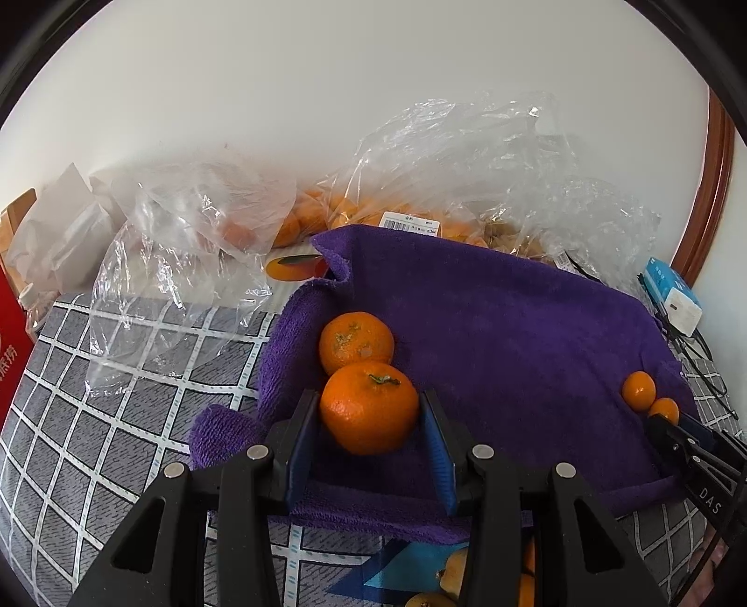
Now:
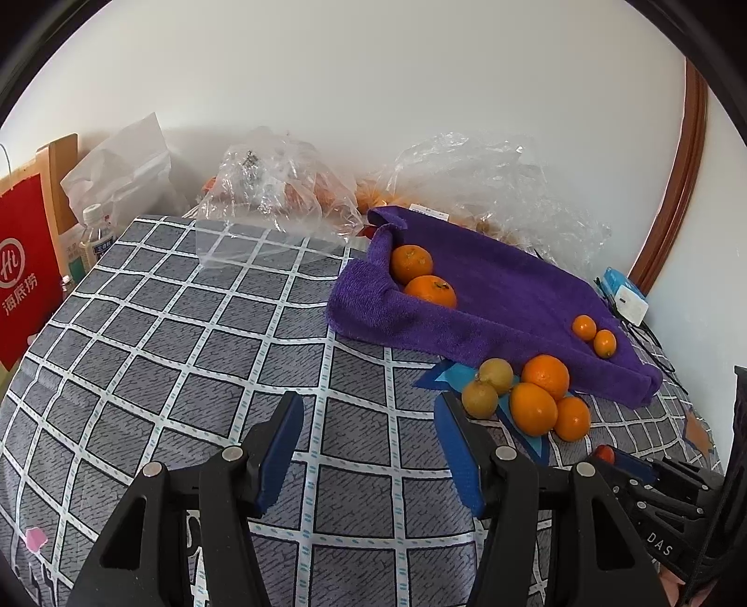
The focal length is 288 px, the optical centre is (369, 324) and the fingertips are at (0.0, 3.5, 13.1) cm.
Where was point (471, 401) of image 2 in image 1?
out of view
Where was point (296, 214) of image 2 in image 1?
[208, 266]
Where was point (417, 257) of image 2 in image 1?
[357, 344]
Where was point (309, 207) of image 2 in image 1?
[219, 254]
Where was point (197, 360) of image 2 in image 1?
[87, 523]
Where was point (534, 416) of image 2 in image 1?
out of view
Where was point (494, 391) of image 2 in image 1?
out of view
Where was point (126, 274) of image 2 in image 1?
[42, 386]
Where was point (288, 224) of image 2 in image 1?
[196, 287]
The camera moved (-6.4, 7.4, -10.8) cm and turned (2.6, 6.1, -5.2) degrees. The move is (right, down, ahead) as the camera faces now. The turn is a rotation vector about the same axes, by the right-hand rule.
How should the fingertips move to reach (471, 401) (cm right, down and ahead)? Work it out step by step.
Match in image 1: out of view, so can't triangulate
Depth: about 16.4 cm
Right of the camera: about 6.3 cm
Down from the camera: about 4.8 cm
Offset = (right, down, depth) - fingertips = (6.3, 4.8, 16.4) - (0.0, 3.5, 13.1) = (6.3, 1.3, 3.3) cm
Between the fingers? no
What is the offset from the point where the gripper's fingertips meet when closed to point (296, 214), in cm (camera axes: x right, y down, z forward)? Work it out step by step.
Match in image 1: (208, 266)
Lens distortion: too large to triangulate
Depth: about 27.9 cm
Right of the camera: about -7.7 cm
Down from the camera: about -11.5 cm
Offset = (right, down, depth) - fingertips = (-7.7, -11.5, 27.9) - (0.0, 3.5, 13.1) = (-7.7, -15.0, 14.8) cm
Between the fingers? no
